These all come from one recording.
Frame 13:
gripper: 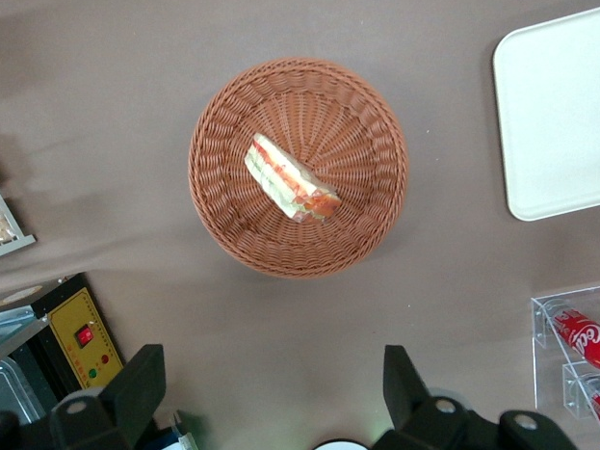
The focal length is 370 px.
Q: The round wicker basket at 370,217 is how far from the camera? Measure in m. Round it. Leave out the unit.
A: 0.54
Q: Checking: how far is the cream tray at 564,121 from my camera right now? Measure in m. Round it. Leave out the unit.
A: 0.52
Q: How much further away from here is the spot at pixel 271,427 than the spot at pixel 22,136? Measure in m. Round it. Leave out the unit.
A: 0.12
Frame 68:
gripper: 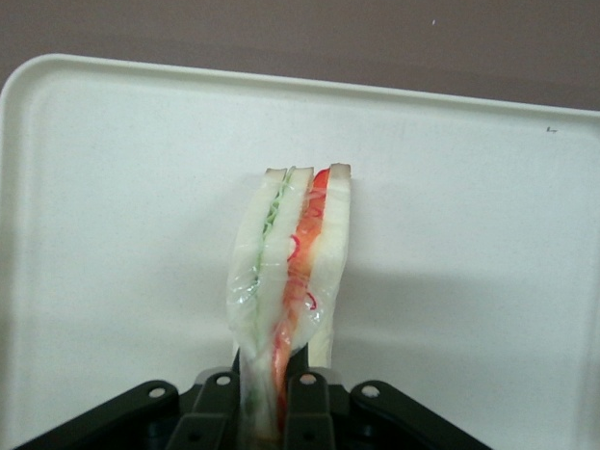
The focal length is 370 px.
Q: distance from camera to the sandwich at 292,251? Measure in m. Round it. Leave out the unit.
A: 0.15
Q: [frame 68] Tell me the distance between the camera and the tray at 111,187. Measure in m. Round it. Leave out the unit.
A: 0.22
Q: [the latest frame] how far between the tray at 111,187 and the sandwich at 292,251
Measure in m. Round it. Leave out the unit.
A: 0.14
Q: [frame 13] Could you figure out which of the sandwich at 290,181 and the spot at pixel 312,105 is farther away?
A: spot at pixel 312,105
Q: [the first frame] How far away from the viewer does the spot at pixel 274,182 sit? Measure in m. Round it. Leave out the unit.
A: 0.46
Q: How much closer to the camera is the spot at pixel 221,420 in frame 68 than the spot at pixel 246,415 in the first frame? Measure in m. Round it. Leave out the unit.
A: 0.58
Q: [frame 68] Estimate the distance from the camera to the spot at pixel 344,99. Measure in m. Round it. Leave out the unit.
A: 0.22
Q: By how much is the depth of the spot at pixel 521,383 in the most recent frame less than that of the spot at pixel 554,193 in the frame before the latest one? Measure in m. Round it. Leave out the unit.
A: 0.32
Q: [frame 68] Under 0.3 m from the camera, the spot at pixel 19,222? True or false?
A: True.
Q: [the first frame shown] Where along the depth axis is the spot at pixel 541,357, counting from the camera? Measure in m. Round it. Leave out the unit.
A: 0.62
